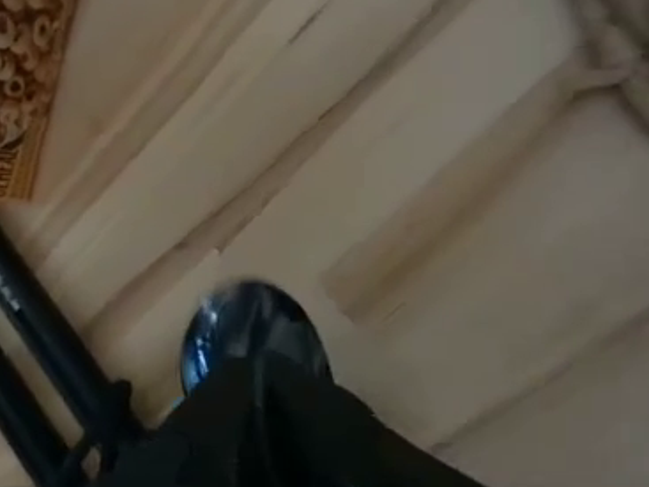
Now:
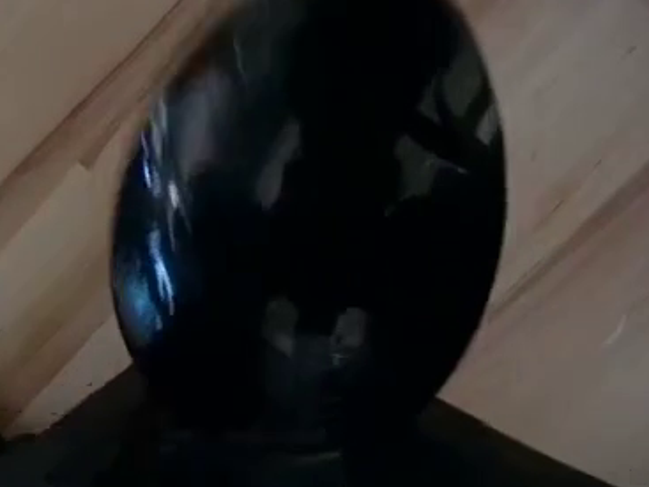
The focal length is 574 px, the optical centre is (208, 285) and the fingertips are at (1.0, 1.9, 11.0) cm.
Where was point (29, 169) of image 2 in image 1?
[183, 247]
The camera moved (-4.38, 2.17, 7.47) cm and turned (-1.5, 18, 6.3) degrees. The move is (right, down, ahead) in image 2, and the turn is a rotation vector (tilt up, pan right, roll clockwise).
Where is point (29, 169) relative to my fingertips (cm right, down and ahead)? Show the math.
Match in image 1: (183, 247)
Lens distortion: small
Corrected for the turn = (183, 247) rotated by (1.5, -18, -6.3) degrees = (-12, 242)
Shift in y = 242 - 169 = 73 px
Pixels from centre = 242 - 285 = -43 px
Depth = (focal length × move down - pixels from centre × move ahead) / shift = (574 × 2.17 - (-43) × 7.47) / 73 = (1245.58 - (-321.21)) / 73 = 1566.79 / 73 = 21.5 cm
Right of the camera = (x - centre x) × depth / focal length = (29 - 208) × 21.5 / 574 = -6.7 cm
Down from the camera = (y - centre y) × depth / focal length = (169 - 285) × 21.5 / 574 = -4.3 cm
Offset = (right, down, depth) - fingertips = (-6.7, -4.3, 21.5) - (1.0, 1.9, 11.0) = (-7.7, -6.2, 10.5) cm
Is that point where the fingertips would close? no
